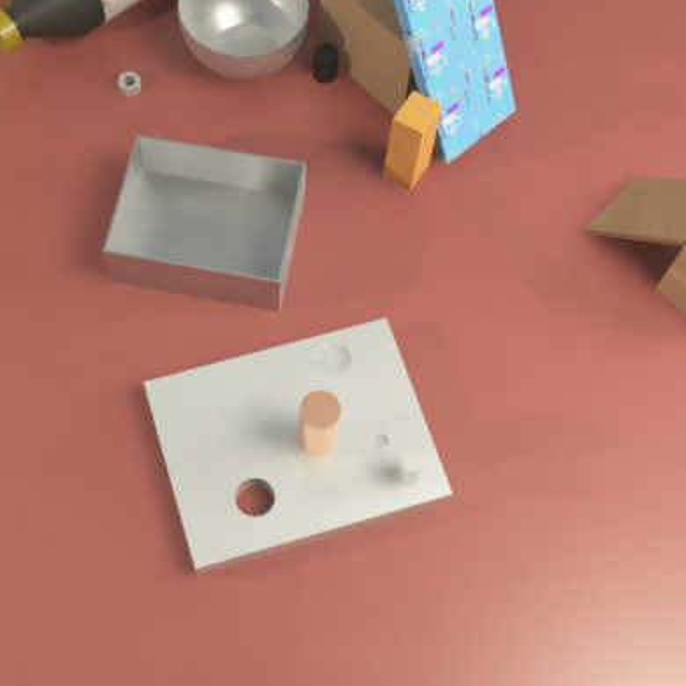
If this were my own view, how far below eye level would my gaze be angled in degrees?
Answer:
64 deg.
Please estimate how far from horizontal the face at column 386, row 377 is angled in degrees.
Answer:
0 deg.
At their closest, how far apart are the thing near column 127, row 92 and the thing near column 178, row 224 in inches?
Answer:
2.7 in.
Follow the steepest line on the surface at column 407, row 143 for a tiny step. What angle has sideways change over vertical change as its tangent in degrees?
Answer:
0 deg.
